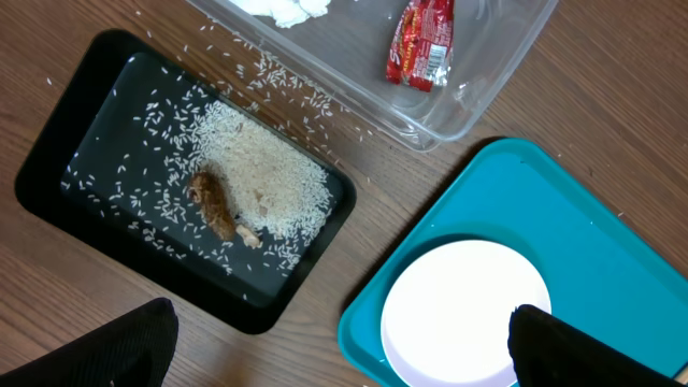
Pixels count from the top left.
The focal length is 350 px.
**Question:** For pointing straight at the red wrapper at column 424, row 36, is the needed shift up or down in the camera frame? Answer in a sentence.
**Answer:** Head up to aim at the red wrapper at column 424, row 36.

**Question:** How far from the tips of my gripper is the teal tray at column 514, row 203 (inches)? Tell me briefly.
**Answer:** I'd put it at 13.3 in.

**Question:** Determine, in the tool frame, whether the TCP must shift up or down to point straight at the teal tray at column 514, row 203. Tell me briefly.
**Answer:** Shift down.

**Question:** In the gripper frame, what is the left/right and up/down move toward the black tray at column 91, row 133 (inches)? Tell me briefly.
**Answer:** The gripper should go 9.8 in left and 0.9 in down.

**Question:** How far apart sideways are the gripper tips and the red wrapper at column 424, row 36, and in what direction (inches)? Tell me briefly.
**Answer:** Should be 2.8 in right.

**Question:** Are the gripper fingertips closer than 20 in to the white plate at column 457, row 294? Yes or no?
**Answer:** yes

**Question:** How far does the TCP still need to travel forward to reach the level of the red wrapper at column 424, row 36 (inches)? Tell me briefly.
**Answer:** About 11.0 in, forward only.

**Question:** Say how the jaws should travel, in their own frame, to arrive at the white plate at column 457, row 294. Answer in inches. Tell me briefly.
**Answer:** You'd move 4.9 in right, 7.8 in down and 9.0 in forward.

